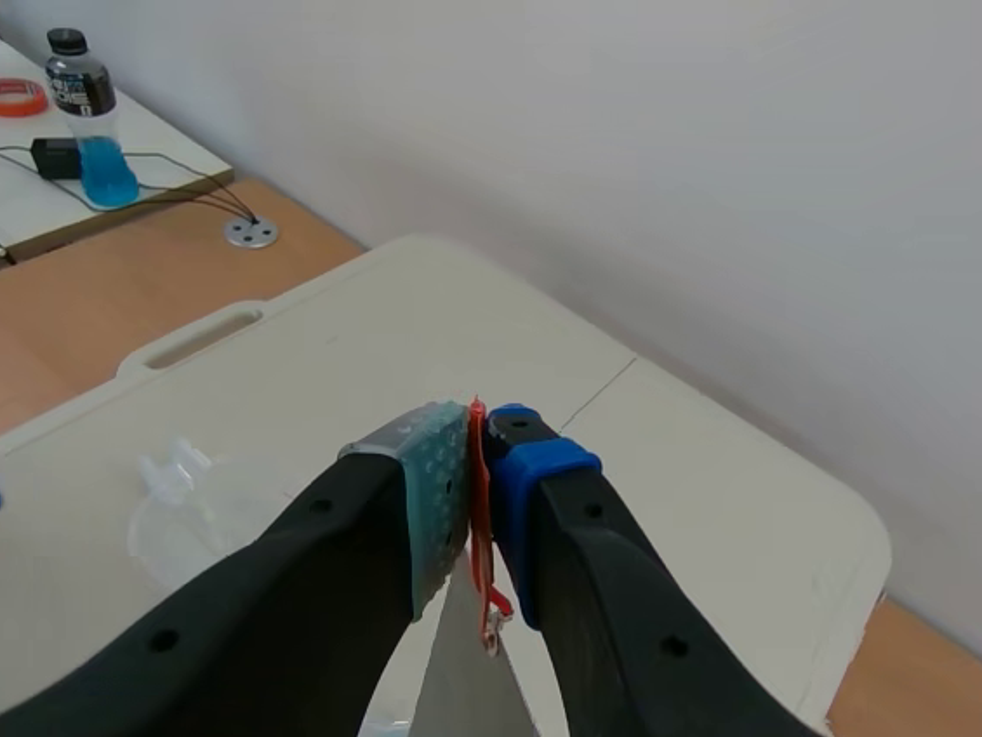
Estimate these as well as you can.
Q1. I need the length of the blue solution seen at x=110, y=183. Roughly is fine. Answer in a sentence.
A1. Along its longest axis, the blue solution seen at x=110, y=183 measures 9 centimeters.

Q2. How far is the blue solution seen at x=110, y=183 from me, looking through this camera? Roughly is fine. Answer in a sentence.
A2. The range from the camera to the blue solution seen at x=110, y=183 is 94 centimeters.

